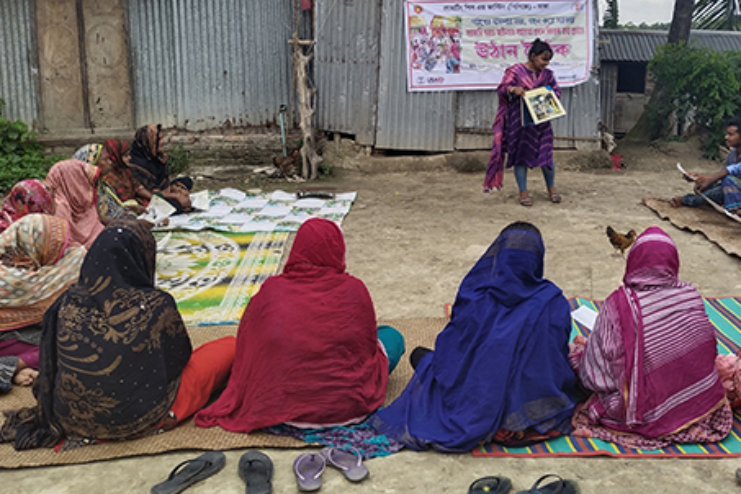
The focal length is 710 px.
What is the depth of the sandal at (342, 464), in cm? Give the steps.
Endpoints: (325, 447), (365, 480)
Physical size ~ 20.1 cm
Size in the image = sqrt((365 - 325)**2 + (480 - 447)**2) = 52 px
Distance from the camera = focal length * physical size / size in the image = 710 * 20.1 / 52 = 274.4 cm
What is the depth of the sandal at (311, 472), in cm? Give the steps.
Endpoints: (309, 451), (309, 493)
Physical size ~ 15.8 cm
Size in the image = 493 - 451 = 42 px
Distance from the camera = focal length * physical size / size in the image = 710 * 15.8 / 42 = 267.1 cm
